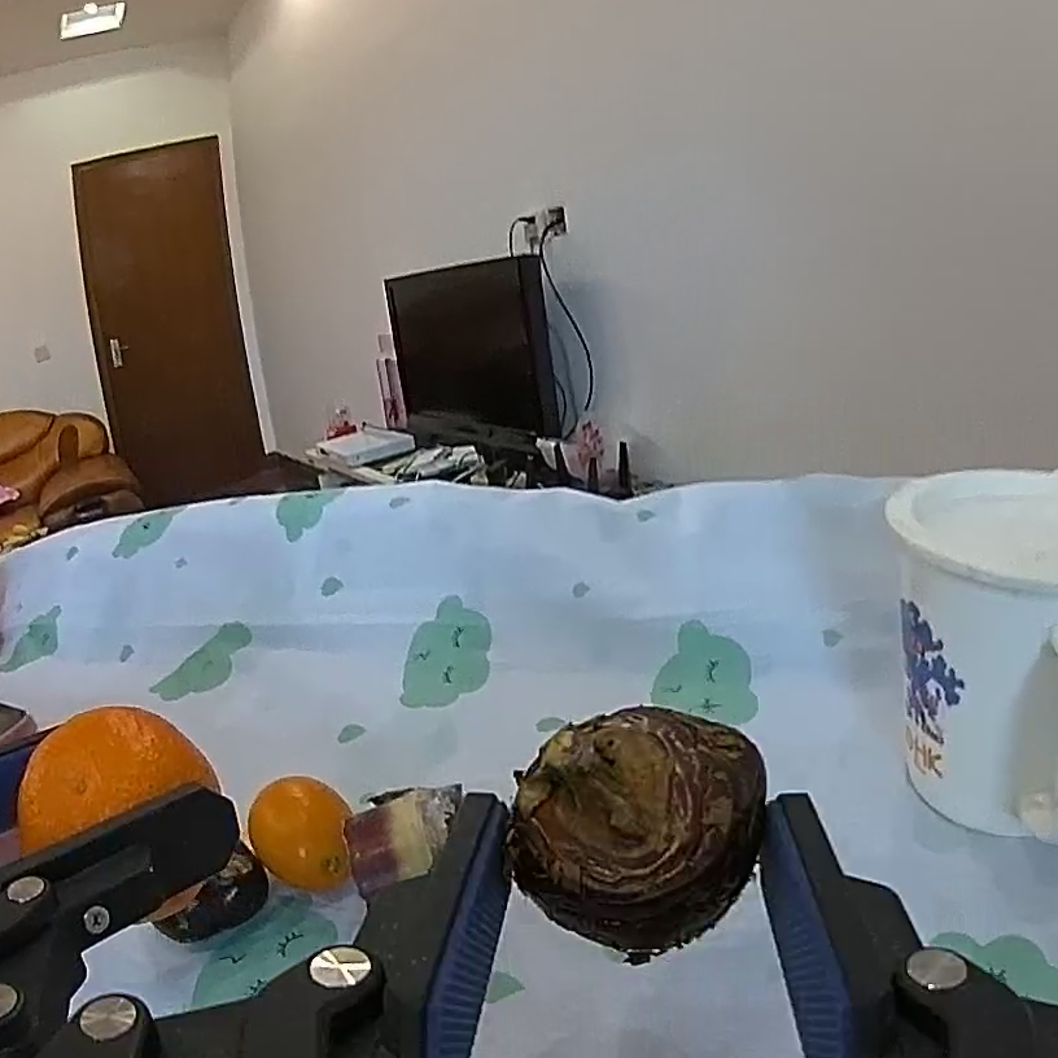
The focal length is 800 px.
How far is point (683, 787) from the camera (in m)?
0.113
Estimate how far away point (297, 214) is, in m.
2.956
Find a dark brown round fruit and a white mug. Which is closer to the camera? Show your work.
Dark brown round fruit: at (638, 814), depth ≈ 11.1 cm
White mug: at (1035, 580), depth ≈ 18.7 cm
Depths: 11.1 < 18.7
Answer: dark brown round fruit
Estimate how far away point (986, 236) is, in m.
1.013
